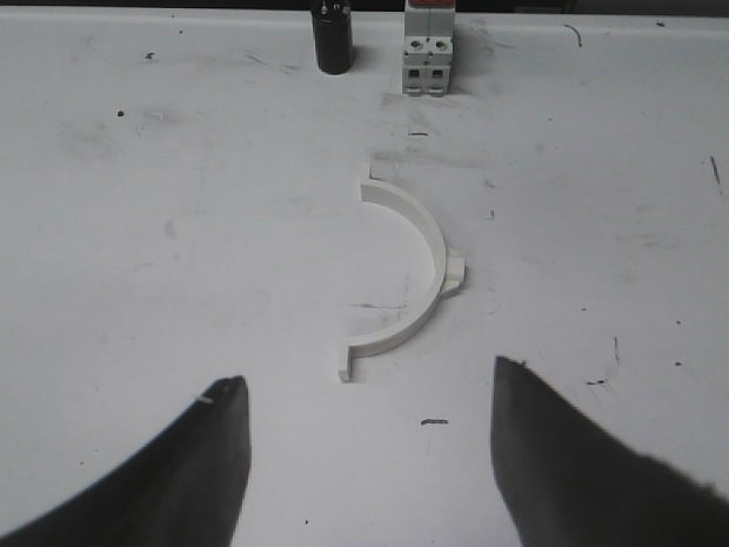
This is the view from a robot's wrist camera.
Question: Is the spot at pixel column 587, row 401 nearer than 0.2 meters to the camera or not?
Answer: No.

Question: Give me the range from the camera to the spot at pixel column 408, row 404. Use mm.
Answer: About 342 millimeters.

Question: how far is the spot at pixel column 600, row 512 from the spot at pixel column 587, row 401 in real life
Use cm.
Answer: About 28.9 centimeters.

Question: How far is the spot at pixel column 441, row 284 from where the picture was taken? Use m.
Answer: About 0.367 meters.

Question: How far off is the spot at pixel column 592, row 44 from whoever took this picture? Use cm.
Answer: About 47.4 centimeters.

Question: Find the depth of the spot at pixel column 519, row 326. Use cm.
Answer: About 36.2 centimeters.

